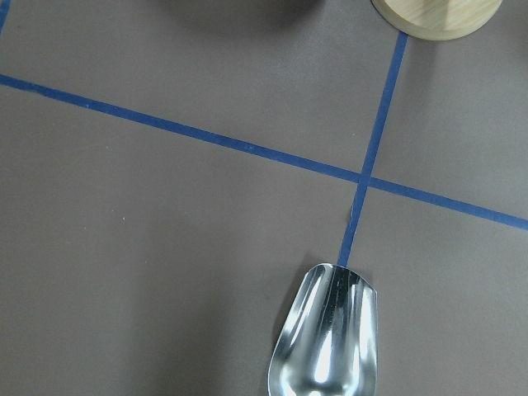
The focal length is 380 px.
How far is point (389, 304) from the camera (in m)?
0.378
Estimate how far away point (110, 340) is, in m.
0.370
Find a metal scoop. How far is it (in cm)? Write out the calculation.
Location: (326, 338)
Edges: (281, 329), (377, 329)
Apparent size = 377 - 281 = 96 px
True size: about 9.1 cm
Depth = focal length * true size / apparent size = 380 * 9.1 / 96 = 36.0 cm
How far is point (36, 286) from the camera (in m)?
0.371
